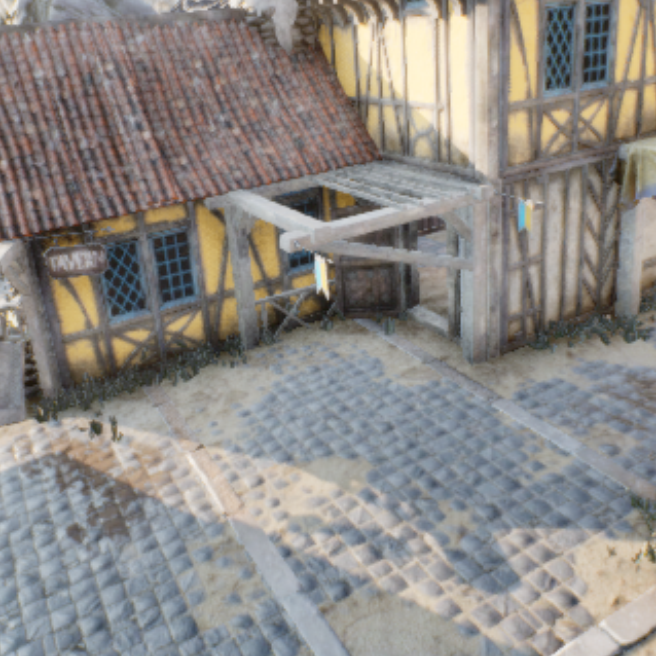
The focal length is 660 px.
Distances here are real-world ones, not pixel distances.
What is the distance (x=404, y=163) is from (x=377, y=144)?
0.86 m

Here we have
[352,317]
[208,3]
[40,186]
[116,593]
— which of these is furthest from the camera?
[208,3]

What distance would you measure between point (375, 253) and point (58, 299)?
497 cm

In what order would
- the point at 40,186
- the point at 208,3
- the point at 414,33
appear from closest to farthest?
1. the point at 40,186
2. the point at 414,33
3. the point at 208,3

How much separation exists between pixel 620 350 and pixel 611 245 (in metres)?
1.89

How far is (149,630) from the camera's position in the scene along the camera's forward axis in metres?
6.73

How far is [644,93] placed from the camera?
1076 cm

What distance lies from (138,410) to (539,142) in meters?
7.36

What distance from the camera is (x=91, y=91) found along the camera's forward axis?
10.2 meters

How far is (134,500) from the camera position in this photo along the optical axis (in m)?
8.41

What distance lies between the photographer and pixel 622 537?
7490mm

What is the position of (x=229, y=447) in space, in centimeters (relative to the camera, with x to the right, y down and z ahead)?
(-138, 159, 928)

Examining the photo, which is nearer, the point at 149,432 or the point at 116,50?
the point at 149,432

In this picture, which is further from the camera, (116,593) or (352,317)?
(352,317)

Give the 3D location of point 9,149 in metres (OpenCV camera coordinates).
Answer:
(-4.81, -2.70, 9.35)

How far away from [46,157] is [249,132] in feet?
11.2

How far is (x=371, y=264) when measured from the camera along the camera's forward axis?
12184mm

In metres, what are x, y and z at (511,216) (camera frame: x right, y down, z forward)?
(2.78, -1.75, 10.14)

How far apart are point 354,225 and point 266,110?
403 cm

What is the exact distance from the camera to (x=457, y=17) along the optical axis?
9.12 m

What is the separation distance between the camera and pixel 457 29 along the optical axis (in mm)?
9199

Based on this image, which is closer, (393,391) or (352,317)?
(393,391)

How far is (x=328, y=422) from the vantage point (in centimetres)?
968
